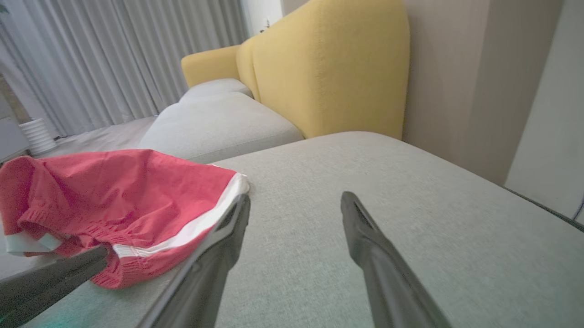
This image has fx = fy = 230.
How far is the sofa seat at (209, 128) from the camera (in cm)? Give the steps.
True size: about 48.8 cm
Endpoints: (139, 146), (274, 112)
Size in the image = sqrt((274 - 139)^2 + (146 - 112)^2) = 139 px
Distance from the camera = focal length * true size / size in the image = 230 * 48.8 / 139 = 80.7 cm
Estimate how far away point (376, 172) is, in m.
0.34
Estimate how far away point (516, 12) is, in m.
0.46
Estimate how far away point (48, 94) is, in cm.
285.4
